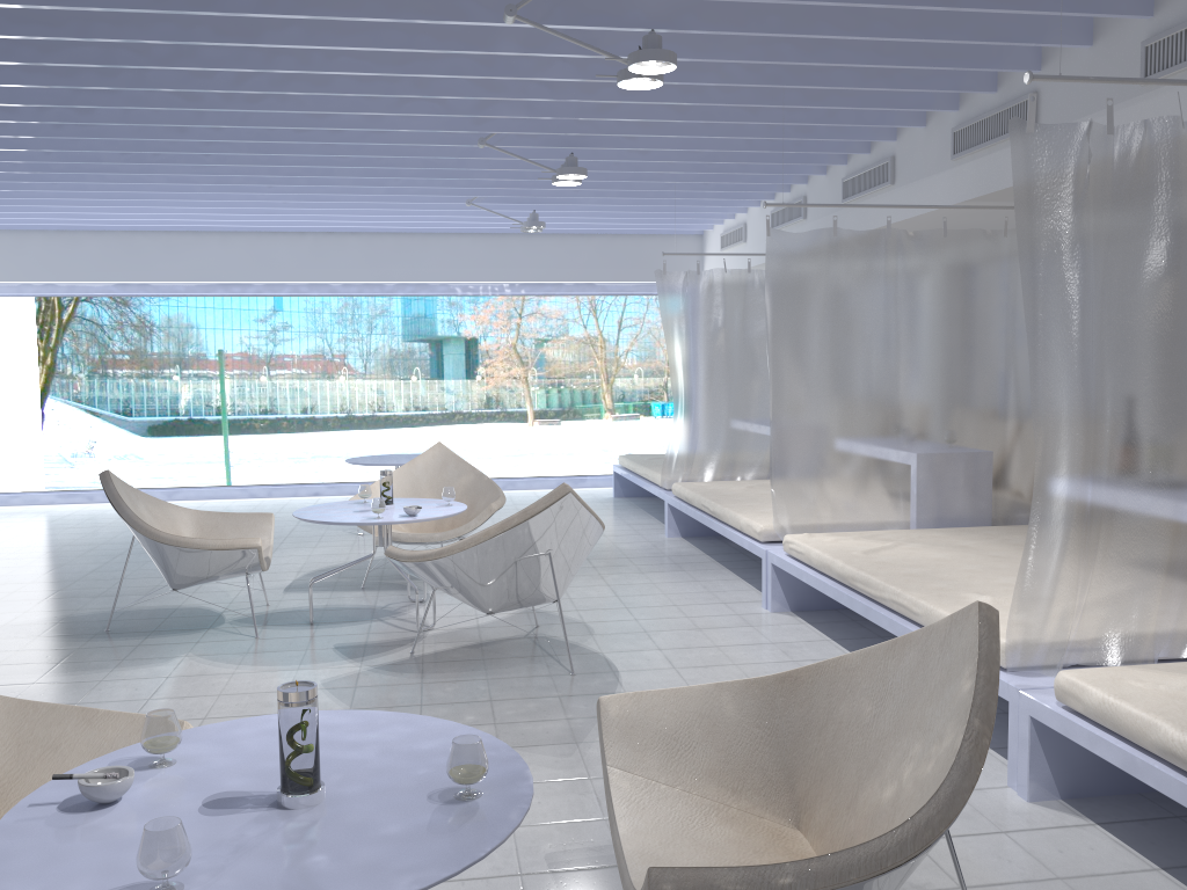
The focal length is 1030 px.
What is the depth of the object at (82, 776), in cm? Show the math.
Endpoints: (51, 777), (120, 774)
Actual size ~ 11.0 cm
Size in the image = sqrt((120 - 51)**2 + (777 - 774)**2) = 69 px
Depth = focal length * actual size / size in the image = 1030 * 11.0 / 69 = 164.2 cm
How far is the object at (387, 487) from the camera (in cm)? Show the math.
Endpoints: (386, 469), (386, 506)
Actual size ~ 17.9 cm
Size in the image = 506 - 469 = 37 px
Depth = focal length * actual size / size in the image = 1030 * 17.9 / 37 = 498.3 cm
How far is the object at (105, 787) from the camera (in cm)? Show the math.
Endpoints: (80, 793), (134, 773)
Actual size ~ 9.1 cm
Size in the image = sqrt((134 - 80)**2 + (793 - 773)**2) = 58 px
Depth = focal length * actual size / size in the image = 1030 * 9.1 / 58 = 161.6 cm
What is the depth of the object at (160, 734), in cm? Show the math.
Endpoints: (160, 708), (160, 767)
Actual size ~ 10.3 cm
Size in the image = 767 - 708 = 59 px
Depth = focal length * actual size / size in the image = 1030 * 10.3 / 59 = 179.8 cm
